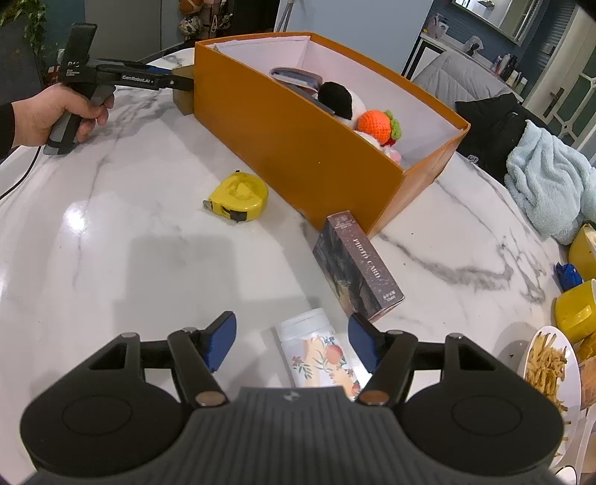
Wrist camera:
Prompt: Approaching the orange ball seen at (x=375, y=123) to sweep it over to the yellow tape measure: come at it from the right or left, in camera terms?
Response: Right.

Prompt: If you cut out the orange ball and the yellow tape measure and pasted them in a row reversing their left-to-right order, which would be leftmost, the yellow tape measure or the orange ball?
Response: The orange ball.

